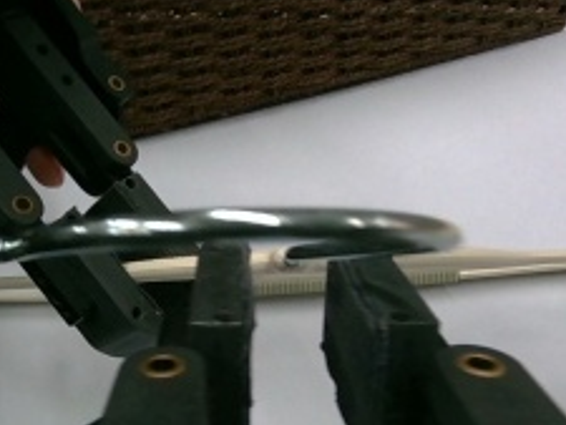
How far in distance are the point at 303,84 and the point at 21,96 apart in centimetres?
22.6

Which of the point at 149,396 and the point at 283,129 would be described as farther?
the point at 283,129

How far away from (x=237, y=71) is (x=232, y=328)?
0.917 feet

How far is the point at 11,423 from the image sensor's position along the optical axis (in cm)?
19.1

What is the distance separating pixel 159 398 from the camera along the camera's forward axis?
0.064 m

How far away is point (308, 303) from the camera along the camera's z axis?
0.235 meters

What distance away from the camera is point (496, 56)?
40.5cm

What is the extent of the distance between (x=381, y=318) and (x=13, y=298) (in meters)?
0.210

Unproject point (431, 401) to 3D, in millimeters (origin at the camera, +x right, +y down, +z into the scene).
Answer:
(19, 25, 72)

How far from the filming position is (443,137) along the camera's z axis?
12.98 inches

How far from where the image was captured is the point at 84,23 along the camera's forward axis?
15.9 centimetres

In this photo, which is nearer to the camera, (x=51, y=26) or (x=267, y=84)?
(x=51, y=26)

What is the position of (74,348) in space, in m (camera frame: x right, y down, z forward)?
(-0.087, 0.056, 0.217)

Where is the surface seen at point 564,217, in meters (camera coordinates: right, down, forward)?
(0.134, 0.003, 0.272)

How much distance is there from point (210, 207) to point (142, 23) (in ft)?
0.356

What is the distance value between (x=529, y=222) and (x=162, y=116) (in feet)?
0.690

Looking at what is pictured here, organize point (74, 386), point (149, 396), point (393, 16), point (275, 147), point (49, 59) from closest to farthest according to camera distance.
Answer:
point (149, 396)
point (49, 59)
point (74, 386)
point (275, 147)
point (393, 16)

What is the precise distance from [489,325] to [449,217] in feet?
0.215

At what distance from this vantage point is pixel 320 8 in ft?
1.095

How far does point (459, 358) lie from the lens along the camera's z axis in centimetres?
7.4

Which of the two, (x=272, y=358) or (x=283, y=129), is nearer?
(x=272, y=358)

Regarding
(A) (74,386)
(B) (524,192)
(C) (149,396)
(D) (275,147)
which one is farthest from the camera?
(D) (275,147)

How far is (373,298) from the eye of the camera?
8.4cm
